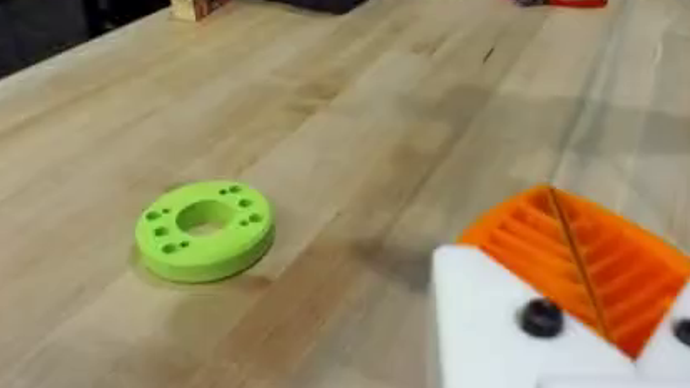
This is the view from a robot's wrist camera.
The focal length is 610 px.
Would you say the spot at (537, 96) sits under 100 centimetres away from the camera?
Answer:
Yes
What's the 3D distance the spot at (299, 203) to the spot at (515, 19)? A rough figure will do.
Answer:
46 centimetres
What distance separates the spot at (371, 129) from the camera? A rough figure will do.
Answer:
55 centimetres
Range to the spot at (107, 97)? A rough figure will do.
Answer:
60 centimetres
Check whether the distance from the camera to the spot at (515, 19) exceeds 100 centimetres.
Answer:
No
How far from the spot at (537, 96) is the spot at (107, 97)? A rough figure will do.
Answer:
42 centimetres
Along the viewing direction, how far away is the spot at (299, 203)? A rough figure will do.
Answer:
46 centimetres
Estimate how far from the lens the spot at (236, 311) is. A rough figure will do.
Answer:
38 centimetres
